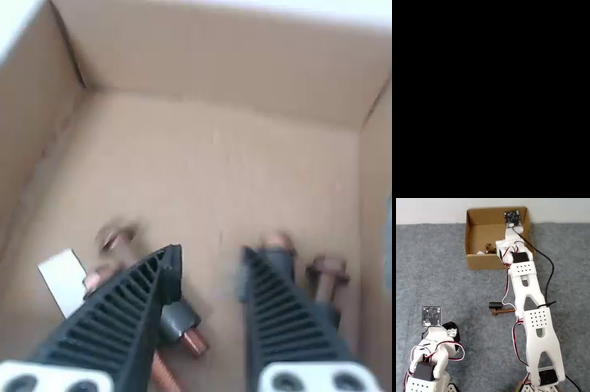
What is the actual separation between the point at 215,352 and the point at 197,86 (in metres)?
0.16

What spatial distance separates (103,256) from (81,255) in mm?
12

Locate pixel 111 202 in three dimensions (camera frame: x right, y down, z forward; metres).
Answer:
(-0.048, 0.003, 0.211)

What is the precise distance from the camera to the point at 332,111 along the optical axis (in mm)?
226

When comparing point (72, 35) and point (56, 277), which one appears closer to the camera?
point (56, 277)

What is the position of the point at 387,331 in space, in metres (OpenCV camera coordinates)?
(0.080, 0.056, 0.150)

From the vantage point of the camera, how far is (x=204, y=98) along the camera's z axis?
0.24 meters

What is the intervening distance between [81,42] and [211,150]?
99mm

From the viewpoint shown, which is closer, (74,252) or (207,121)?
(74,252)

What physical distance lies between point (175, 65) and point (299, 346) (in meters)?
0.19

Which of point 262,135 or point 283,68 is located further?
point 262,135

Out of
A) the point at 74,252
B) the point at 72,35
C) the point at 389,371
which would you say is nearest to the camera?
the point at 389,371

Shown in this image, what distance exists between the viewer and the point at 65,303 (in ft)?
0.59

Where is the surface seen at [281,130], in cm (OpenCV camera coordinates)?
(5.6, -4.3, 23.9)

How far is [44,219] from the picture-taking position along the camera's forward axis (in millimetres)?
205

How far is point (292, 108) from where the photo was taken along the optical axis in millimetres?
234

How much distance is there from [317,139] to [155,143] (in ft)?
0.34

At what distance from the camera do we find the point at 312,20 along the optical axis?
187 mm

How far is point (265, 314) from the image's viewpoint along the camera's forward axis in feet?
0.31

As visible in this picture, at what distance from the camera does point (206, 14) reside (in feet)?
0.64

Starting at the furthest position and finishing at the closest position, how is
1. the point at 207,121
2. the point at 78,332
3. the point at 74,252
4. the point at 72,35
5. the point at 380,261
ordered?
the point at 207,121 → the point at 72,35 → the point at 74,252 → the point at 380,261 → the point at 78,332

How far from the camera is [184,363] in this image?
170mm
